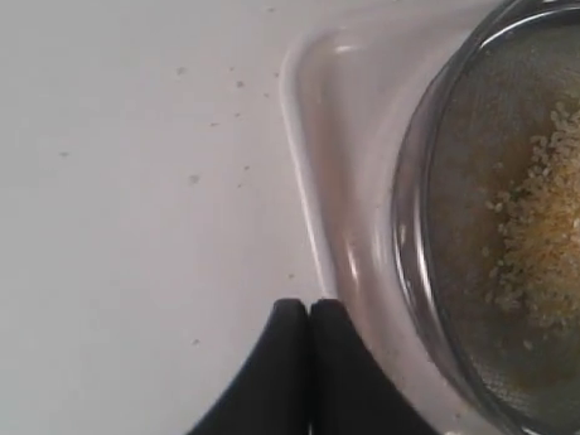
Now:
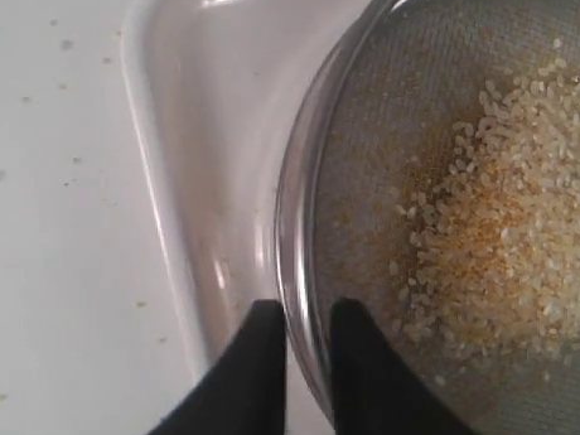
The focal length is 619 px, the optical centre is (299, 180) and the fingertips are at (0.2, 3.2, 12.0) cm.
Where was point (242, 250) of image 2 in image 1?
[366, 236]
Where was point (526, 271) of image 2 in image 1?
out of view
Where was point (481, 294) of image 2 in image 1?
[558, 273]
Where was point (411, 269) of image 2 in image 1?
[499, 252]
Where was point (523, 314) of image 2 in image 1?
out of view
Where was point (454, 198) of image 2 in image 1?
[533, 196]
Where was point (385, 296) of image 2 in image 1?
[479, 274]
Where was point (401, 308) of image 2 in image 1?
[492, 284]
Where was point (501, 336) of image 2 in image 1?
[577, 309]
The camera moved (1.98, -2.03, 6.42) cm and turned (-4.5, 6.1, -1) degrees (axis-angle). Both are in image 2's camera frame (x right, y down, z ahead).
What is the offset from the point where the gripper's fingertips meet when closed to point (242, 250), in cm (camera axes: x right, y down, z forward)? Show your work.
Same point in image 1: (366, 236)
Lens distortion: small
With the camera's turn undone = (366, 236) rotated by (4.5, -6.1, 1) degrees = (299, 188)
Disparity in y = 188 - 250 = -62 px
Pixels from centre = 188 - 180 = 8 px
Depth = (focal length * move down - pixels from centre * move ahead) / disparity = (619 * (-2.03) - 8 * 6.42) / (-62) = (-1256.57 - 51.36) / (-62) = -1307.93 / (-62) = 21.1 cm
Right of the camera = (x - centre x) * depth / focal length = (242 - 299) * 21.1 / 619 = -1.9 cm
Down from the camera = (y - centre y) * depth / focal length = (250 - 180) * 21.1 / 619 = 2.4 cm
From the fingertips = (right, down, depth) - fingertips = (-1.9, 2.4, 21.1) - (0.2, 3.2, 12.0) = (-2.1, -0.8, 9.1) cm
Between the fingers? no
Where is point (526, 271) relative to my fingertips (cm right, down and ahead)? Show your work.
Same point in image 1: out of view, so can't triangulate
Depth ~ 21.8 cm
Right of the camera = (x - centre x) * depth / focal length = (526 - 299) * 21.8 / 619 = 8.0 cm
Down from the camera = (y - centre y) * depth / focal length = (271 - 180) * 21.8 / 619 = 3.2 cm
From the fingertips = (right, down, depth) - fingertips = (8.0, 3.2, 21.8) - (0.2, 3.2, 12.0) = (7.8, 0.0, 9.8) cm
Between the fingers? no
